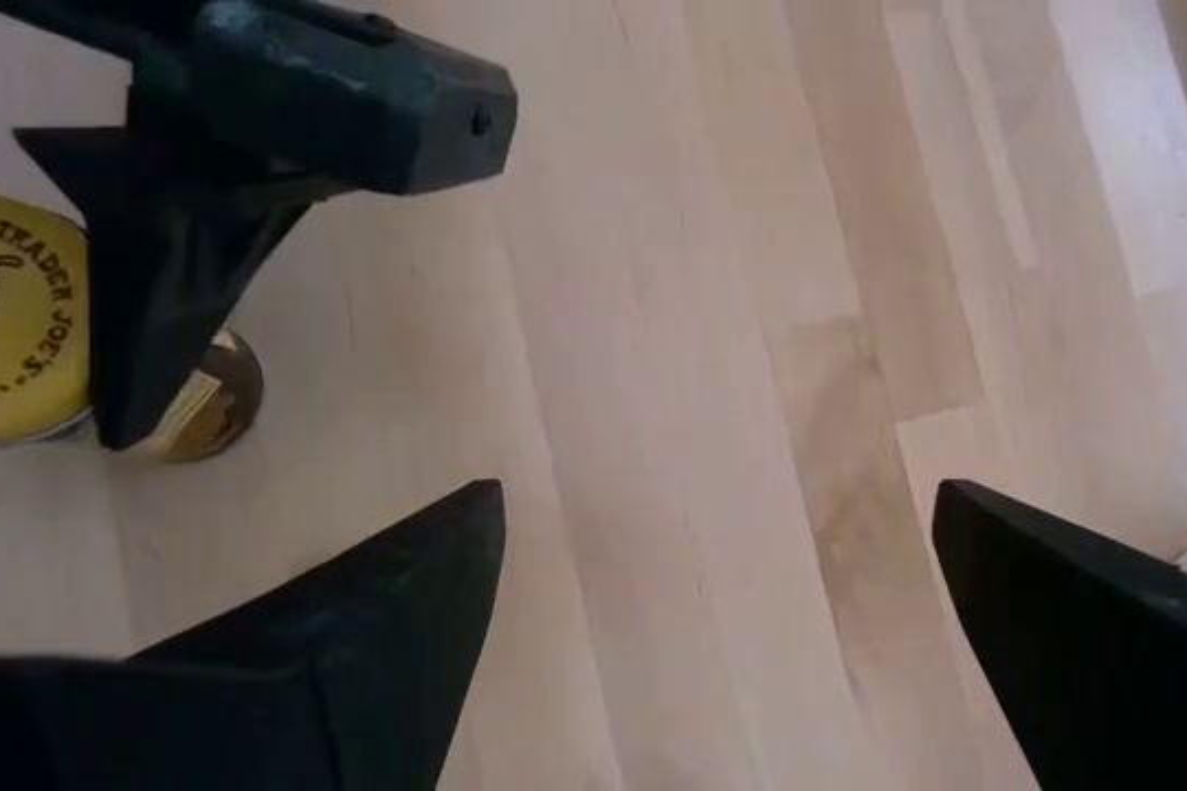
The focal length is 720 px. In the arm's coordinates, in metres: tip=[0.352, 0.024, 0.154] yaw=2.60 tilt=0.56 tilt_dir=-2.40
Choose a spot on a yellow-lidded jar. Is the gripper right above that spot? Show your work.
Yellow-lidded jar: at (20, 244)
Spot straight below the gripper: (607, 524)
Gap right in the image: about -0.129 m
Gap up in the image: about 0.053 m
Image right, in the arm's axes = (cos(yaw), sin(yaw)) = (cos(2.60), sin(2.60)) = (-0.857, 0.516)
Image up, in the arm's axes = (-sin(yaw), cos(yaw)) = (-0.516, -0.857)
Move = gap right * image right + gap up * image up = -0.129 * (-0.857, 0.516) + 0.053 * (-0.516, -0.857) = (0.083, -0.112) m
Target = tip + move = (0.352, 0.024) + (0.083, -0.112) = (0.435, -0.088) m
Length of the move = sqrt(0.083^2 + (-0.112)^2) = 0.139 m
Lined up (within 0.02 m)? 0.139 >= 0.02, so no
